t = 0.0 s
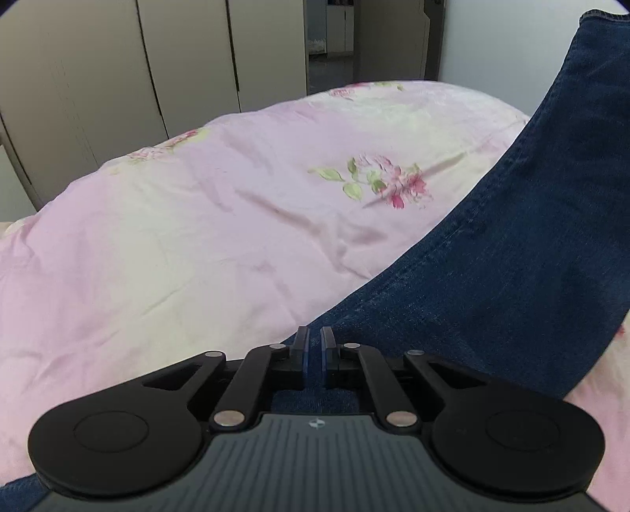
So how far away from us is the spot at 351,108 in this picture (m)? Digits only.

0.447

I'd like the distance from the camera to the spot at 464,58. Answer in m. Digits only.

1.487

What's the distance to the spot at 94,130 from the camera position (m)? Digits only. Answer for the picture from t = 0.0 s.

1.019

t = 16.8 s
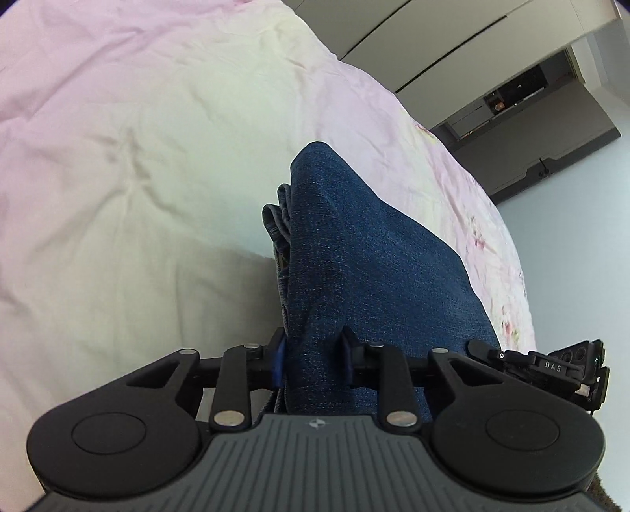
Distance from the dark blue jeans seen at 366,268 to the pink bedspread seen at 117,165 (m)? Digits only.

0.202

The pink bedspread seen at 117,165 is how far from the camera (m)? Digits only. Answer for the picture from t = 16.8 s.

0.185

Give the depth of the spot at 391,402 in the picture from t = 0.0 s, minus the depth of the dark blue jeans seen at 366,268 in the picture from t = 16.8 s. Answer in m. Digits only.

-0.094

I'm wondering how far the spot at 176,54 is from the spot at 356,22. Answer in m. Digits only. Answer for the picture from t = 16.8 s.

1.518

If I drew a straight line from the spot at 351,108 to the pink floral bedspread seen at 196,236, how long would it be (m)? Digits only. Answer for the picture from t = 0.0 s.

0.338

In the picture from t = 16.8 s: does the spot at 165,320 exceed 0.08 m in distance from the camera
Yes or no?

Yes.

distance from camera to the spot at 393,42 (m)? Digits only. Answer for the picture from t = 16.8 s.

1.311

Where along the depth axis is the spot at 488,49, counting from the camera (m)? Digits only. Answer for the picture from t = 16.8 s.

1.216

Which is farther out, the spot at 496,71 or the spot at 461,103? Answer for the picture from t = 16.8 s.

spot at 461,103

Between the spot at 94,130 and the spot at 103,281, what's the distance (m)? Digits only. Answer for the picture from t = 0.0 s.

1.343

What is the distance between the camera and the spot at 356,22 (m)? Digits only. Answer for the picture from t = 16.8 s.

1.226

